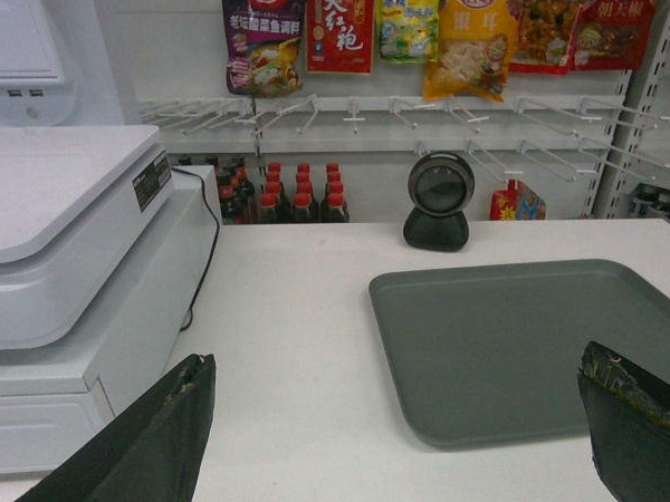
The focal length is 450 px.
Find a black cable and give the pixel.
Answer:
(213, 245)

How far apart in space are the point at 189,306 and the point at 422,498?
0.33 meters

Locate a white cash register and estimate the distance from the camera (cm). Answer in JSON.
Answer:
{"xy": [65, 242], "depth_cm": 30.8}

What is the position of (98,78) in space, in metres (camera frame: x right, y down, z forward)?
(-0.272, -0.200, 0.538)

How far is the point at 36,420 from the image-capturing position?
30.5cm

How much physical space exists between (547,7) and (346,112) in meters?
0.47

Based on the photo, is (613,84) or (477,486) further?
(613,84)

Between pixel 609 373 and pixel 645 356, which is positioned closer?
pixel 609 373

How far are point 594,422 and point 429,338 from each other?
389 millimetres

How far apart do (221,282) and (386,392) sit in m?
0.27

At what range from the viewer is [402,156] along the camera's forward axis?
111.3cm

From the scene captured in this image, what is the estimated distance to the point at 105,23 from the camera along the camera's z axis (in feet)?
1.73

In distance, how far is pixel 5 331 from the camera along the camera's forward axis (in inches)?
11.04

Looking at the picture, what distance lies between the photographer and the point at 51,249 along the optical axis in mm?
298

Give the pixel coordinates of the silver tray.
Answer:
(522, 338)

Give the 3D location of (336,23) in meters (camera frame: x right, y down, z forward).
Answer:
(0.004, -0.469, 0.943)

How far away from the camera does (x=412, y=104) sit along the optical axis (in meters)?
1.04

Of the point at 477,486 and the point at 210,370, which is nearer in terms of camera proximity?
the point at 210,370

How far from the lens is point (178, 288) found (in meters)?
0.48

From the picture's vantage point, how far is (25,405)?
299mm
